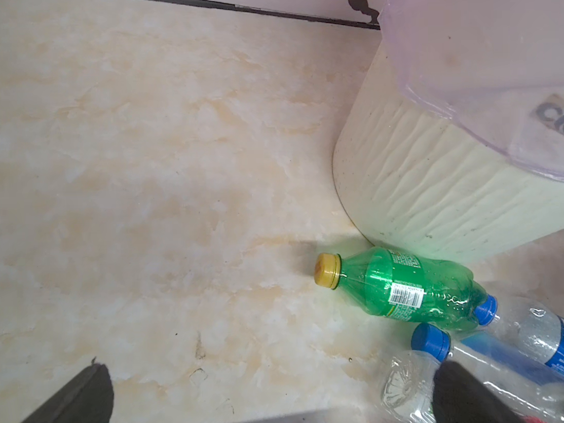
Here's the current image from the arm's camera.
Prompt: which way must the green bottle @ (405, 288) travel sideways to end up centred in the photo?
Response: Left.

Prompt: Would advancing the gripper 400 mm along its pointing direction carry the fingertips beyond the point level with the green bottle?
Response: Yes.

